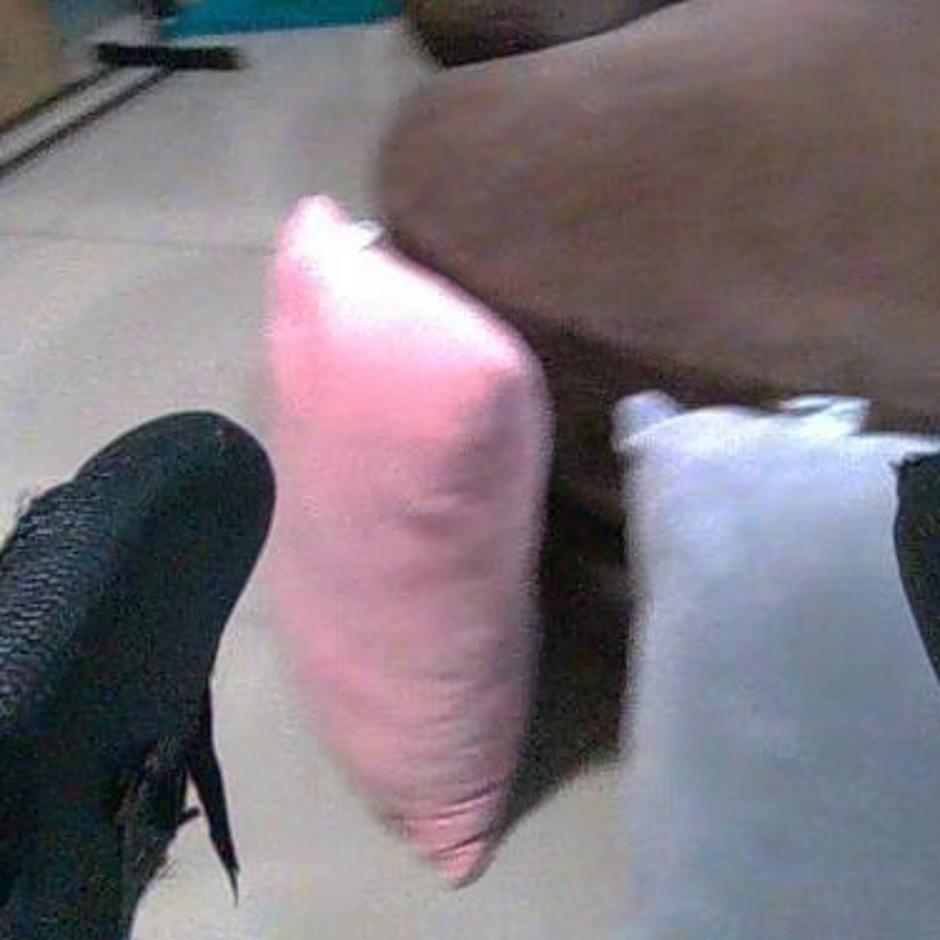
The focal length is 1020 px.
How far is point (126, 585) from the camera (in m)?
0.070
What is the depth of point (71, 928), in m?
0.067
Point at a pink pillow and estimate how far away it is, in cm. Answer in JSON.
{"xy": [409, 434], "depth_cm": 51.8}
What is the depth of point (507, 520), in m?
0.524
